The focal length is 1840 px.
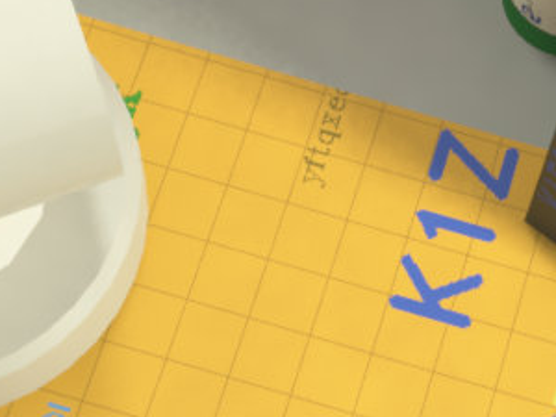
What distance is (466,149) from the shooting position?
609 mm

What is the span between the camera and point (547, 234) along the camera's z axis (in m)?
0.594

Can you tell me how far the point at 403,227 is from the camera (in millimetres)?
600

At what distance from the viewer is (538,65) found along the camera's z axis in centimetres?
62.0

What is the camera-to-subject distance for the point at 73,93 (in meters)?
0.454

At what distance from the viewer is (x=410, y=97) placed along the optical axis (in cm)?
61.6
